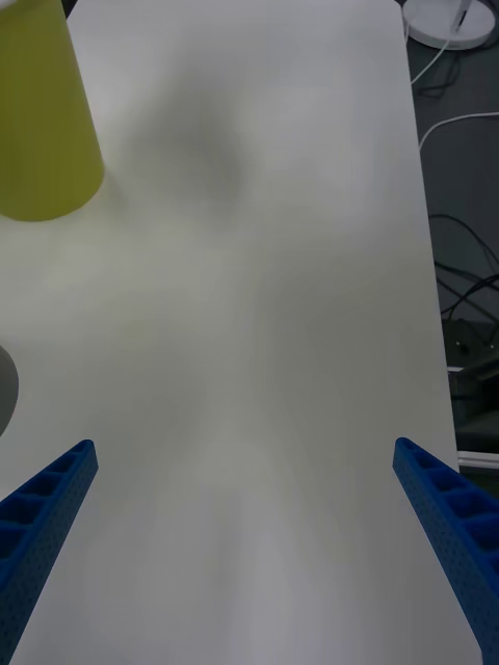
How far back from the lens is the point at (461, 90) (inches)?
80.0 in.
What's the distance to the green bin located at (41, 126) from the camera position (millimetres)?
405 mm.
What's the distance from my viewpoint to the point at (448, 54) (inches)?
85.0 in.
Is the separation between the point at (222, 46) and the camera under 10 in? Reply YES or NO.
NO.
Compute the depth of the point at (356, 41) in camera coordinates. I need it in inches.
26.9 in.
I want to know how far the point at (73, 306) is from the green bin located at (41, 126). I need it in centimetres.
18.4 cm.
